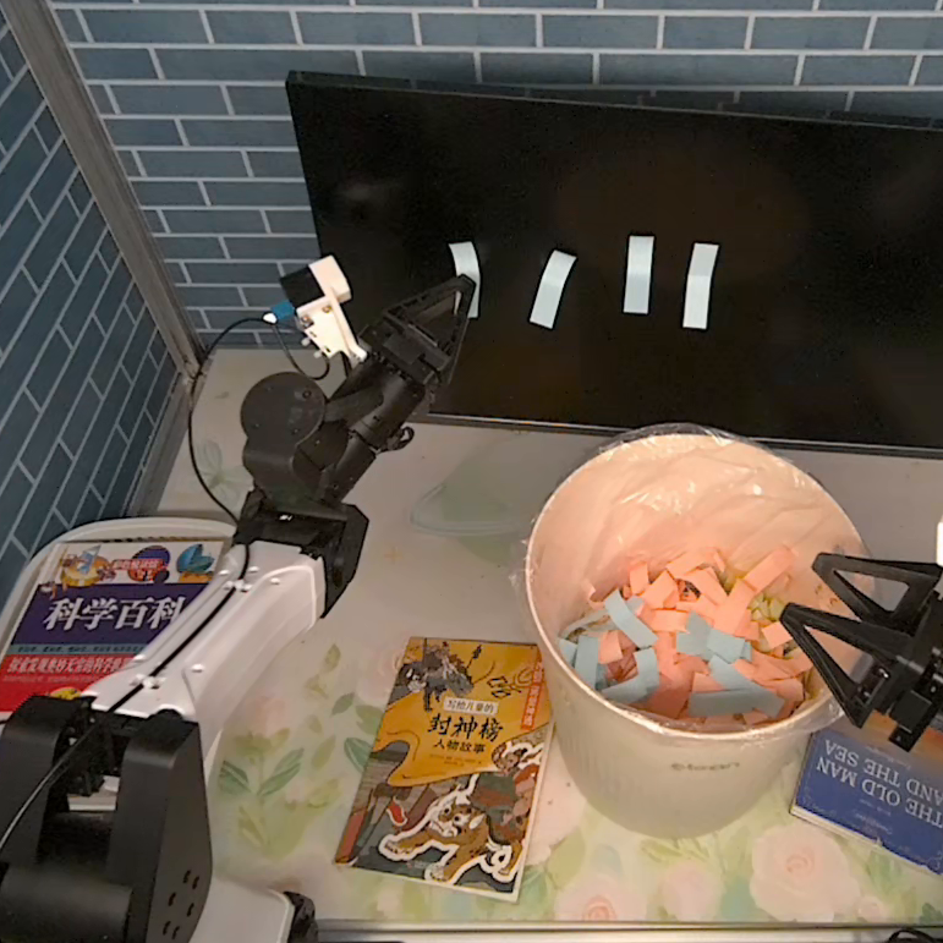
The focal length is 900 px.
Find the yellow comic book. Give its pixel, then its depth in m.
(447, 796), 0.837 m
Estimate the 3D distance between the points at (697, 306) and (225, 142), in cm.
60.6
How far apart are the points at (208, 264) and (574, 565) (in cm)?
67.6
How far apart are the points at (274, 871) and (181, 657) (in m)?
0.421
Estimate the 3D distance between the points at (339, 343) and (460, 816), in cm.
44.5
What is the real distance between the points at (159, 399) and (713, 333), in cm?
81.1
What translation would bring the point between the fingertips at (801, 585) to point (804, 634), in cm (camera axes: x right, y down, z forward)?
-0.6, 2.5, -3.1
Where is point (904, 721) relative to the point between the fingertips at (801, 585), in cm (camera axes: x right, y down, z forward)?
4.6, 6.9, -5.8
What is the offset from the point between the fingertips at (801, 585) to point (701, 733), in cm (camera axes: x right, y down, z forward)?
-6.3, 10.0, 1.2
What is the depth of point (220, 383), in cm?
121.5
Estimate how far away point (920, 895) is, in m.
0.805
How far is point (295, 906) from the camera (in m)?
0.657
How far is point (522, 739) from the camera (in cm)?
86.3
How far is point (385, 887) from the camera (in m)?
0.803
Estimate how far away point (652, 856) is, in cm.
82.4
